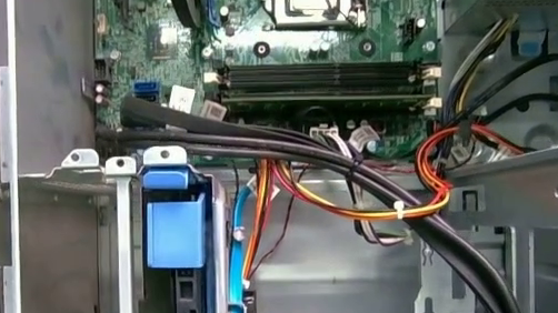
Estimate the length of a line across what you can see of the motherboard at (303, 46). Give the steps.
Real span ≈ 24.3 cm
Edge pixels: (96, 46), (438, 46)
Span in the image = 438 − 96 = 342 px
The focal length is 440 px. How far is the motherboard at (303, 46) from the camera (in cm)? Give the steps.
Distance from the camera = focal length × real span / span in the image = 440 × 24.3 / 342 = 31.3 cm
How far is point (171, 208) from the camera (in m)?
0.174
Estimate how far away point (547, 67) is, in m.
0.314
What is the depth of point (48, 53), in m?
0.251
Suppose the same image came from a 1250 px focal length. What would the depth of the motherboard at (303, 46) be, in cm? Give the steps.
Distance from the camera = focal length × real span / span in the image = 1250 × 24.3 / 342 = 88.8 cm
